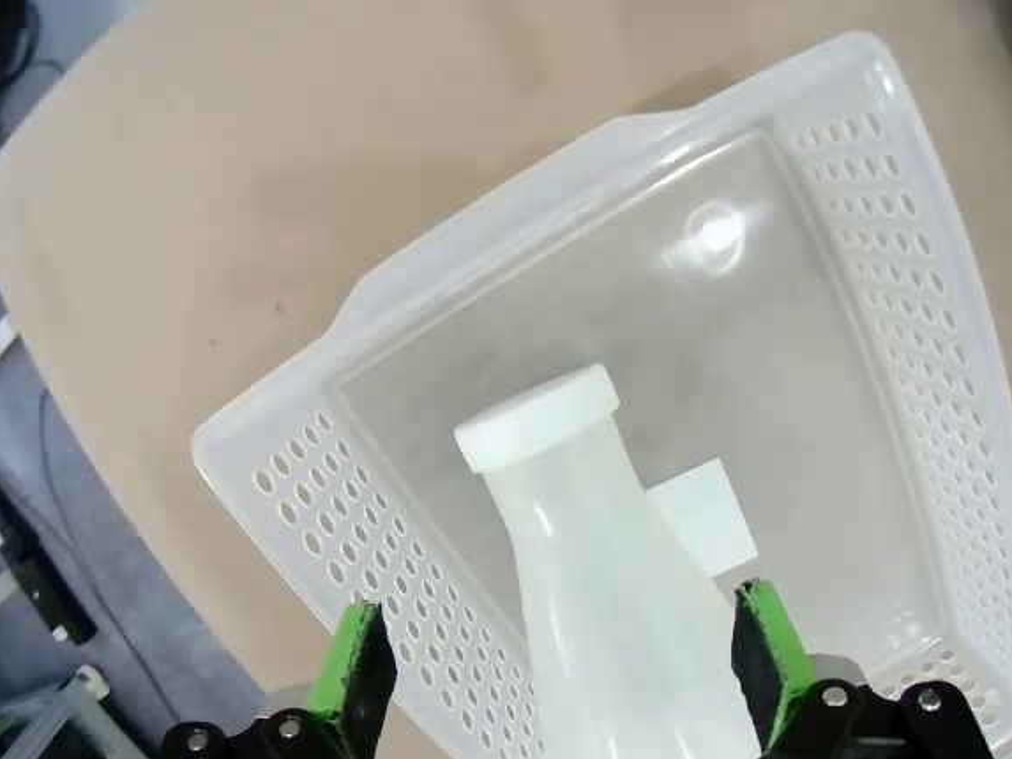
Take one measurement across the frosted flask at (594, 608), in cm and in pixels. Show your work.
Physical size: about 6.2 cm
Opposite edges: (526, 627), (707, 578)
Size in pixels = sqrt((707 - 526)^2 + (627 - 578)^2) = 188 px
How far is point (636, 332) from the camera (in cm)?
21.8
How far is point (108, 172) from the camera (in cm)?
19.7
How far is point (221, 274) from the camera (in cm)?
21.3
